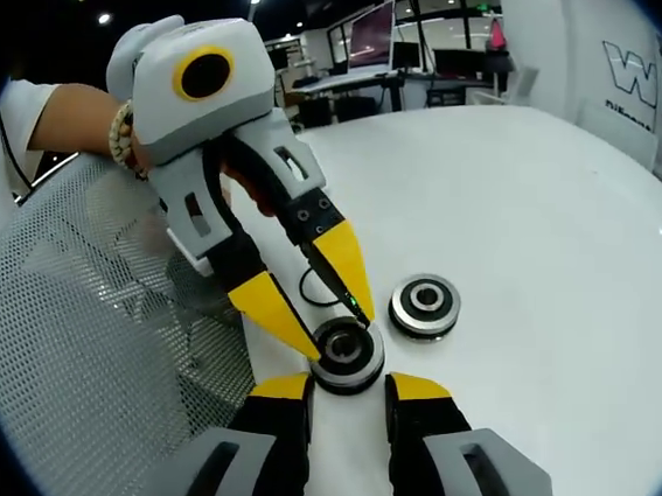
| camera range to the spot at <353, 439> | 10.1 centimetres |
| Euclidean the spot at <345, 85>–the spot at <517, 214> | 56.9 centimetres |
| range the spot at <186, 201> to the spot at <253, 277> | 5.4 centimetres |
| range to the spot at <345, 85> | 56.8 centimetres |
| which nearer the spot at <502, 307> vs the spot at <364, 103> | the spot at <502, 307> |
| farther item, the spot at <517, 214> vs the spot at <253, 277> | the spot at <517, 214> |
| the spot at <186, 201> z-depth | 10.7 centimetres |
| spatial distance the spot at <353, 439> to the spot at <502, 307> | 12.9 centimetres |
